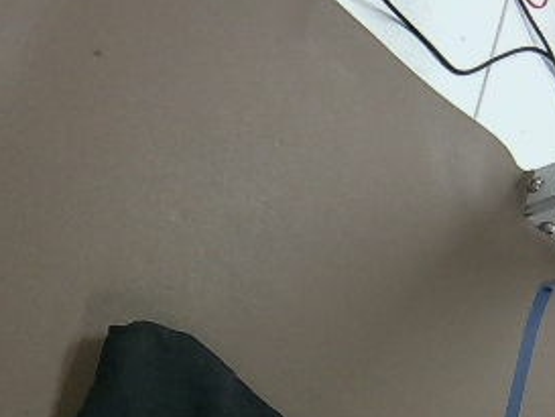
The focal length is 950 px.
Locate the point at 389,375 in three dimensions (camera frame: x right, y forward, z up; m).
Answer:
(0.053, 0.444, -0.079)

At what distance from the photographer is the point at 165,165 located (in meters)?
0.398

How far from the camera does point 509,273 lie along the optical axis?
0.520 meters

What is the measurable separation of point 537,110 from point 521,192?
0.248m

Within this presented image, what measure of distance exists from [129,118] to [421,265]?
0.171 meters

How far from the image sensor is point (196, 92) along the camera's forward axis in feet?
1.373

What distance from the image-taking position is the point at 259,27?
17.79 inches

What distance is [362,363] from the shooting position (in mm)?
436

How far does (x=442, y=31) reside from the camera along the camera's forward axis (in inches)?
28.19

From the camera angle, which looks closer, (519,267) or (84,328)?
(84,328)

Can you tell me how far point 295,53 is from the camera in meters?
0.462

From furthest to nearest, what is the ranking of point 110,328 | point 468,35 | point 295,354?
point 468,35
point 295,354
point 110,328

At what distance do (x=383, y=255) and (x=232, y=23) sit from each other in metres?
0.130

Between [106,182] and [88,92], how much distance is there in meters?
0.037

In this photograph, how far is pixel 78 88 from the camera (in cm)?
38.2

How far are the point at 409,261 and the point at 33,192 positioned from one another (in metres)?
0.198

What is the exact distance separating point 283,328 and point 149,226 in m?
0.076

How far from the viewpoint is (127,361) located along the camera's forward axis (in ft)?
1.150

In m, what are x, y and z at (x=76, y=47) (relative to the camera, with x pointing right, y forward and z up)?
(-0.080, 0.387, 0.063)

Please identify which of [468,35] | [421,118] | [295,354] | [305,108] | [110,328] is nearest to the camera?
[110,328]

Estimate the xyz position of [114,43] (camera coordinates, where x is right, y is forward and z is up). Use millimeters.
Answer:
(-67, 400, 67)

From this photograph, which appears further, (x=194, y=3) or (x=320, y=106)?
(x=320, y=106)

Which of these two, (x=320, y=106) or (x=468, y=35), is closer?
(x=320, y=106)
